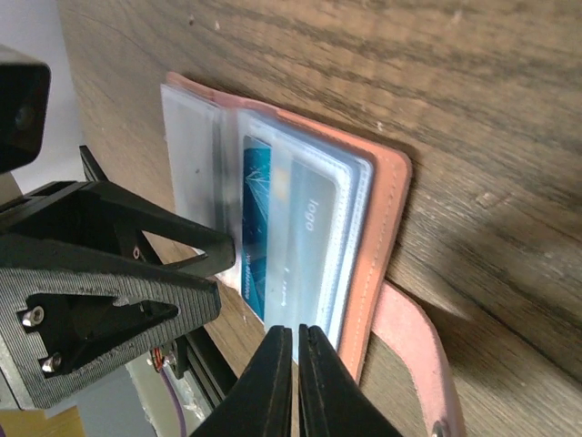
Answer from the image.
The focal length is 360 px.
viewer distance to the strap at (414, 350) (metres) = 0.106
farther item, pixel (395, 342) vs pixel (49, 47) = pixel (49, 47)
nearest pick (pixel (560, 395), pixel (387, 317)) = pixel (560, 395)
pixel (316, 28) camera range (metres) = 0.109
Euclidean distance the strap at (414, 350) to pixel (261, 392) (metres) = 0.063
